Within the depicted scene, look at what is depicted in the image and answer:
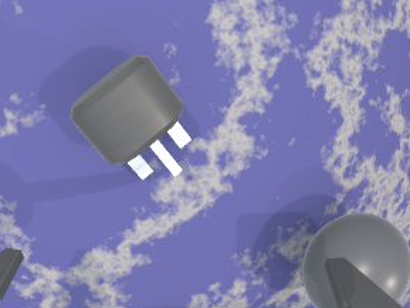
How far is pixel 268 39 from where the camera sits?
0.164m

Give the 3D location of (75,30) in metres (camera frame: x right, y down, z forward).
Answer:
(-0.054, -0.051, 0.133)

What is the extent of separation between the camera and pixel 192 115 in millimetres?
161

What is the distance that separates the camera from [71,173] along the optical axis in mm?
149

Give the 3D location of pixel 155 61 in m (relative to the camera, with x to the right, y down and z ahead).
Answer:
(-0.022, -0.041, 0.148)

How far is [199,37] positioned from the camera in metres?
0.152

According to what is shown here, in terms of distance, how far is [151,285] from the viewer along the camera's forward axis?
179 mm

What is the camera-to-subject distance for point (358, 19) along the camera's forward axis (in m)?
0.181

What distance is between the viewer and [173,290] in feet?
0.606

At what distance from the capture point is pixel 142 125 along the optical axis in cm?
12.1

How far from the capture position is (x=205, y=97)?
161 mm
